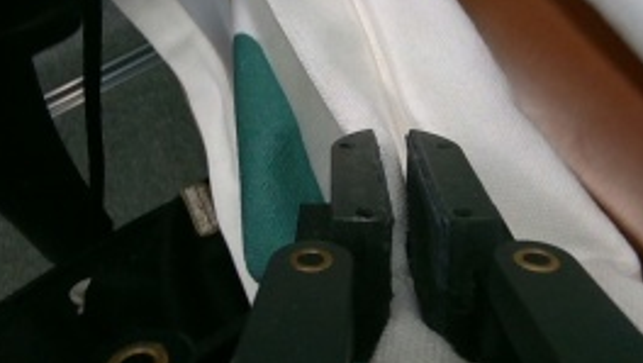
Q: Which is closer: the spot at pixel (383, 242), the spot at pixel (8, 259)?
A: spot at pixel (383, 242)
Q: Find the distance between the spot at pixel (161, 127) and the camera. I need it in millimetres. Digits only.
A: 1170
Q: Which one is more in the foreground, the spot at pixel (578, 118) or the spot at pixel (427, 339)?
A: spot at pixel (427, 339)
